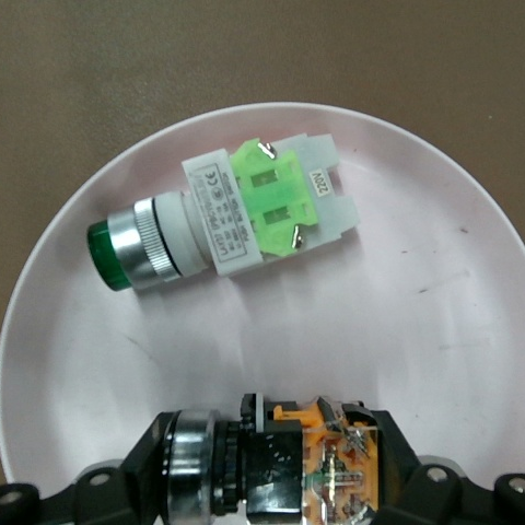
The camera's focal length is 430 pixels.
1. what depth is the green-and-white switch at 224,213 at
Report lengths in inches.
5.0
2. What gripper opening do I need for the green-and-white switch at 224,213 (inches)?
1.4
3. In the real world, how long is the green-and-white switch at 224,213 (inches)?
3.1
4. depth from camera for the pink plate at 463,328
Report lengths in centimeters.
16.2
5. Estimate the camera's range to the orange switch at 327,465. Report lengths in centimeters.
12.3
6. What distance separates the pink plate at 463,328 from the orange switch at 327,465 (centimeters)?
7.5
